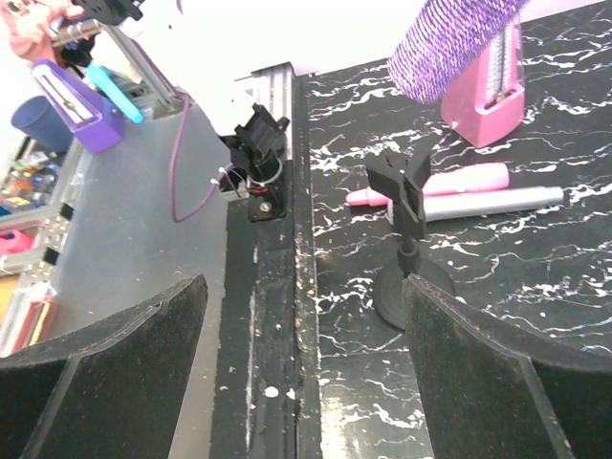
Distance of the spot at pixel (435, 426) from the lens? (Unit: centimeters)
11.0 cm

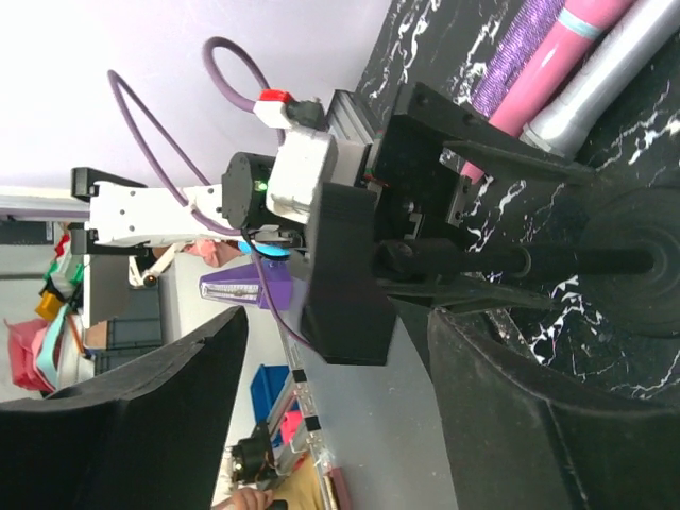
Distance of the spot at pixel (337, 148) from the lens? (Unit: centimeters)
25.0 cm

